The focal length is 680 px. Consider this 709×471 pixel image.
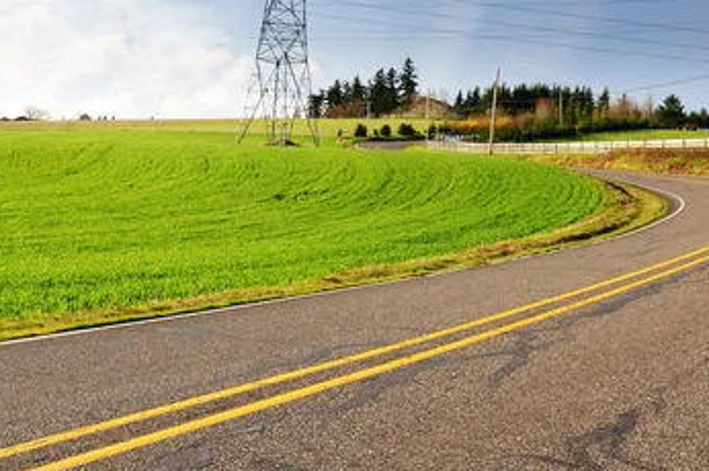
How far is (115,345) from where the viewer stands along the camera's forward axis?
7.79 meters

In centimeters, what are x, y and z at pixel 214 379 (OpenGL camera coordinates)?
(-132, -136, -634)

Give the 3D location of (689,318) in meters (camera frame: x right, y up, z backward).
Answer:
(4.38, -1.09, -9.15)

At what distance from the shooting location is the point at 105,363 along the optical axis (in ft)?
22.9

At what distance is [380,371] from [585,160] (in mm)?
61220

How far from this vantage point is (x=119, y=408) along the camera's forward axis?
5.54 metres

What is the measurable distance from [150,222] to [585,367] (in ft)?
64.0

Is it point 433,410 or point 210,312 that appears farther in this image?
point 210,312

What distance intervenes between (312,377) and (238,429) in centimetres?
138

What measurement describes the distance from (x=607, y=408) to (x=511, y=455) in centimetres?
142

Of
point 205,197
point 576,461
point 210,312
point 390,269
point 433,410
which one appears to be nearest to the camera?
point 576,461

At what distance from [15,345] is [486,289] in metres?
7.23

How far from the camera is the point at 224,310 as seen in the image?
10008 mm

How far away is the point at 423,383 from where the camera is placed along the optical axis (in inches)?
248

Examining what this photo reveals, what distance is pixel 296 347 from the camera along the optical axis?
7.61m

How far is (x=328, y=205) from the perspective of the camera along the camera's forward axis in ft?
98.6

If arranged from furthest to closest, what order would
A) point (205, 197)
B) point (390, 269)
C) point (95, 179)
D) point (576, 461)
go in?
point (95, 179) > point (205, 197) > point (390, 269) > point (576, 461)

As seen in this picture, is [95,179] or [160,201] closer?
[160,201]

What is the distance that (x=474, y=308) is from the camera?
9.85m

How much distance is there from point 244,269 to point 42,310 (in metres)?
4.96

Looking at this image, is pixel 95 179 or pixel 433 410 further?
pixel 95 179

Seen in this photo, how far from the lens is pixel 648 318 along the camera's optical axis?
9157 mm

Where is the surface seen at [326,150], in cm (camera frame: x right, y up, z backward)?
(-237, 709, -5697)
